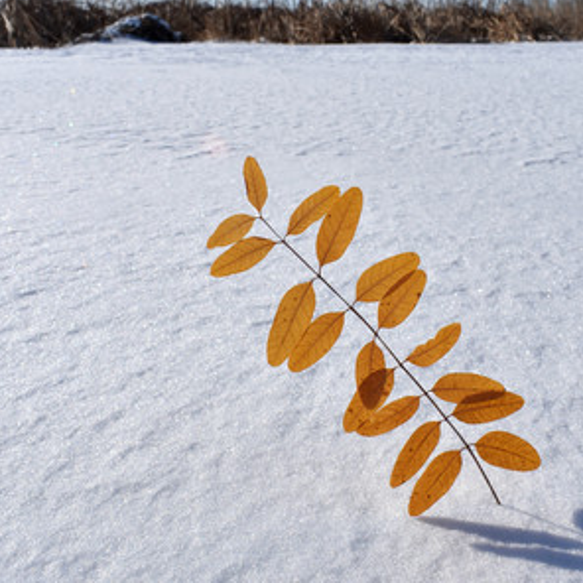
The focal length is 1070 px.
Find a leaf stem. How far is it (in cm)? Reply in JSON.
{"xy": [388, 351], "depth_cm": 52.6}
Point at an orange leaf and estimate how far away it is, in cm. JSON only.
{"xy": [290, 322], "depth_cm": 49.1}
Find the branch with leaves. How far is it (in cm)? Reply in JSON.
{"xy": [373, 359], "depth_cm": 50.2}
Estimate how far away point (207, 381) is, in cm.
64.0
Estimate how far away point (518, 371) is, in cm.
65.1
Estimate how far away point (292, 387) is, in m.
0.634
